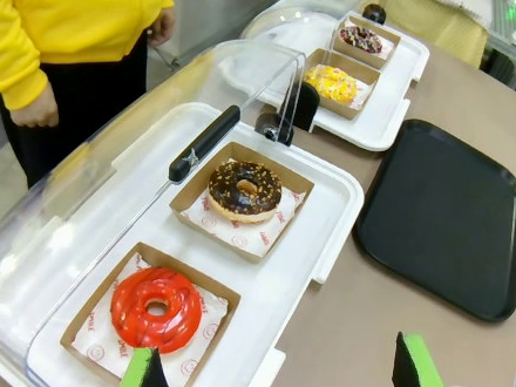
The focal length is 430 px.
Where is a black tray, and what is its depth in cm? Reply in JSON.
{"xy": [440, 219], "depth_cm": 59.0}
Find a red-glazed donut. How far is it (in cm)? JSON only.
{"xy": [167, 331], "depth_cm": 39.2}
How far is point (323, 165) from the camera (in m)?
0.582
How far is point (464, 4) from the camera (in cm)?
129.9
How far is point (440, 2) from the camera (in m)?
1.316
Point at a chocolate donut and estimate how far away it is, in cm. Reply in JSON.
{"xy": [244, 190], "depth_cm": 52.4}
